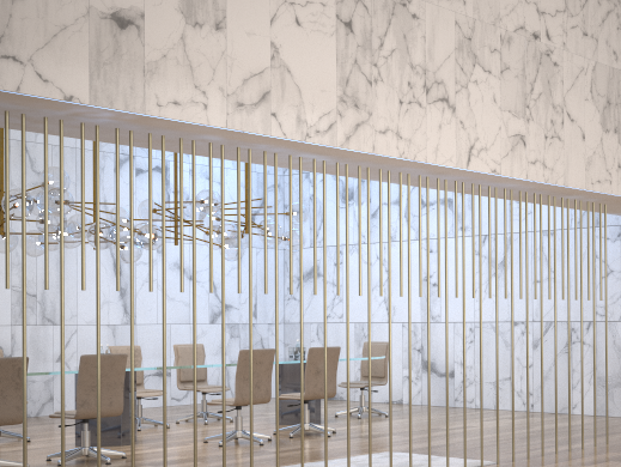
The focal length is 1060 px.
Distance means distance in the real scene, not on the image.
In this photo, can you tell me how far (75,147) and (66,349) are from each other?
2.84m

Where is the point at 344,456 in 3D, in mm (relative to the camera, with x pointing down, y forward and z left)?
(2098, 9869, -312)

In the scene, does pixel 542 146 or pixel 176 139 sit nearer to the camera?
pixel 176 139

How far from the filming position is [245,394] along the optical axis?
1093 cm

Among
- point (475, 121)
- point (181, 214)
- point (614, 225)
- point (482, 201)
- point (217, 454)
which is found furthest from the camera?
point (482, 201)

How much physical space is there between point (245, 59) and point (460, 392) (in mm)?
9340

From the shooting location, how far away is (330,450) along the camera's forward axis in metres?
10.3

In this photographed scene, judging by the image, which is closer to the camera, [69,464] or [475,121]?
[475,121]

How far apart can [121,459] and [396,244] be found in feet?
24.1

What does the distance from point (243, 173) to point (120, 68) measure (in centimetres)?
1128

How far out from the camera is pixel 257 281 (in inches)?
695

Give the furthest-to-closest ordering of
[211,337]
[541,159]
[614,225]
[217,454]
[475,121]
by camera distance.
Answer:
[211,337] > [614,225] > [217,454] > [541,159] > [475,121]

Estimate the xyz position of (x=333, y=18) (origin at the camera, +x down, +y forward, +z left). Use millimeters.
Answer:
(-1503, 7601, -166)

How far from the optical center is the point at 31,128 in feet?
22.6

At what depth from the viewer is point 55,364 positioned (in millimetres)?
11498

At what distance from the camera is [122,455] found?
10.0 metres

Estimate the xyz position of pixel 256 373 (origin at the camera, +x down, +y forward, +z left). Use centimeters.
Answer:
(145, 1103, 56)

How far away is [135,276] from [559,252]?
622 cm

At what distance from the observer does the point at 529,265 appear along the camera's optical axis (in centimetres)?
1457

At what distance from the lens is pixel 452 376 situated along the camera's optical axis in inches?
606

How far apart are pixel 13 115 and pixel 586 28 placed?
579 cm

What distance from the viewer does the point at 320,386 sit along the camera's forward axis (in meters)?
11.7

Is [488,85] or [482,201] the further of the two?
[482,201]
